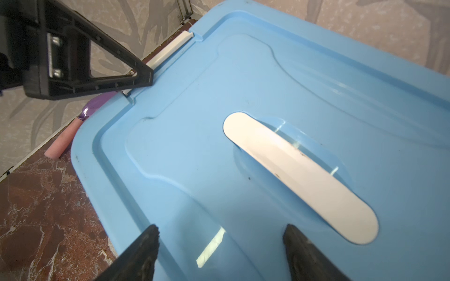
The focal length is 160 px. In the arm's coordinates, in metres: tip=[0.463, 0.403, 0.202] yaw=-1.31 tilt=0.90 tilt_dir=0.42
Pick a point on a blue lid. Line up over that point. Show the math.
Blue lid: at (360, 106)
Spot straight below the gripper: (220, 230)
Offset right in the image ≈ 0.105 m
Offset up in the image ≈ 0.076 m
Image right, in the arm's axes = (cos(yaw), sin(yaw)) = (cos(-1.31), sin(-1.31)) = (0.258, -0.966)
Image up, in the arm's axes = (-sin(yaw), cos(yaw)) = (0.966, 0.258)
Move = offset right × image right + offset up × image up = 0.105 × (0.258, -0.966) + 0.076 × (0.966, 0.258) = (0.101, -0.082) m
New position = tip + move = (0.463, 0.403) + (0.101, -0.082) = (0.564, 0.321) m
Distance to move = √(0.101² + (-0.082)²) = 0.130 m
Lined up before moving (within 0.02 m)? 0.130 ≥ 0.02, so no
